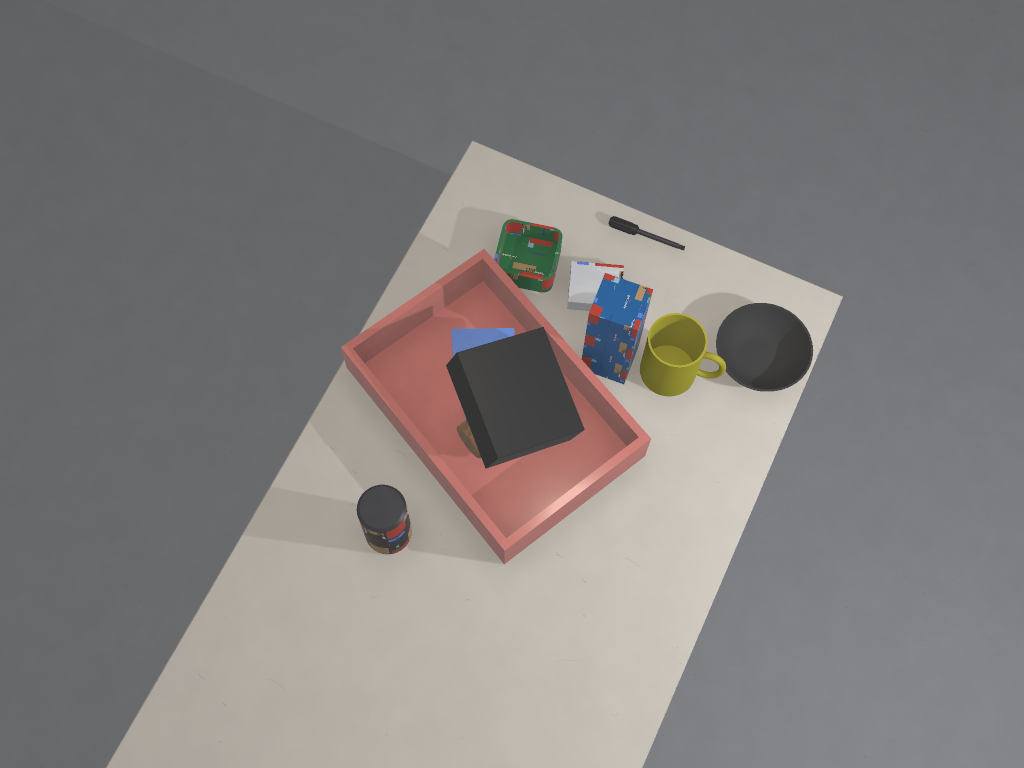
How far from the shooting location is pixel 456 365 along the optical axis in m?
1.721

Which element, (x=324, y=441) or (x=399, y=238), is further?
(x=399, y=238)

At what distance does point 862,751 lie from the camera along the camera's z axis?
233.1cm

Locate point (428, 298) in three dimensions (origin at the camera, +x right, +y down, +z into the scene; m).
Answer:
(-0.122, -0.125, 1.835)

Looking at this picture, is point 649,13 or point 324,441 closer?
point 324,441

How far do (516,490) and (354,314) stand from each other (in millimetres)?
977

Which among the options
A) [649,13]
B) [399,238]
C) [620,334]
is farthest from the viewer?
[649,13]

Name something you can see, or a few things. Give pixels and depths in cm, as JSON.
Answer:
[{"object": "mug", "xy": [676, 348], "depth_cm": 187.9}, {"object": "box", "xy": [615, 327], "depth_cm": 169.9}]

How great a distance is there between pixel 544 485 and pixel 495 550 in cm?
12.2

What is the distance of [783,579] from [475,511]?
3.179 feet

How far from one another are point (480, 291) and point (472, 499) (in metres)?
0.360

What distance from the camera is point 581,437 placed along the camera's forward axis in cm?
182.5

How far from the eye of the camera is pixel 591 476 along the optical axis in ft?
5.665

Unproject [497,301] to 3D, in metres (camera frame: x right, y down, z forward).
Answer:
(-0.022, -0.125, 1.907)

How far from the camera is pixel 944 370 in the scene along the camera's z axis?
2626 mm

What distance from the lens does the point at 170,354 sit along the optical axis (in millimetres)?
2619

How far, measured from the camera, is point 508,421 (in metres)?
1.700

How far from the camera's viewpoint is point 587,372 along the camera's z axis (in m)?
1.786
